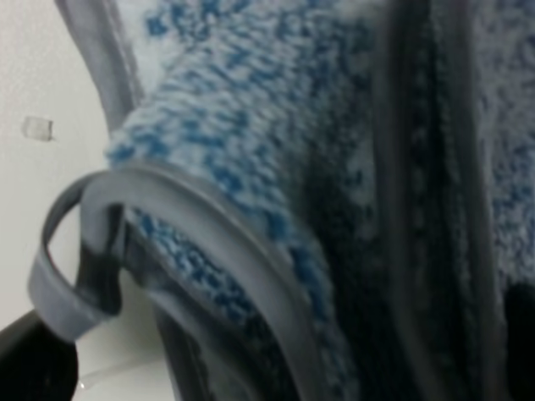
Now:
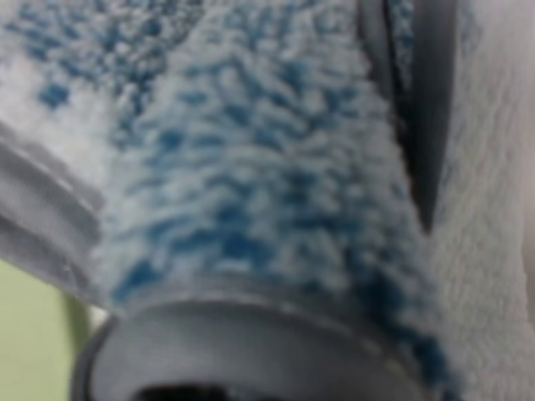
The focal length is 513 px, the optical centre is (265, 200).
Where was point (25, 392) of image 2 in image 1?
out of view
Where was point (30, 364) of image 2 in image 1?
out of view
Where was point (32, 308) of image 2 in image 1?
out of view
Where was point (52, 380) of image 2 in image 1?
out of view
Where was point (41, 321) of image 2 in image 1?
out of view
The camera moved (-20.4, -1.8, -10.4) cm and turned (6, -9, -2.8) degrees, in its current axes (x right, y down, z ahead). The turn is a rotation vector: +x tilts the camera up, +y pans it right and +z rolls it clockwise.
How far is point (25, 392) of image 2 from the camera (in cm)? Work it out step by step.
Match in image 1: out of view, so can't triangulate
Depth by eye ≈ 22.3 cm
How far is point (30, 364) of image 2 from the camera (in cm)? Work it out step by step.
Match in image 1: out of view, so can't triangulate
Depth by eye ≈ 22.0 cm
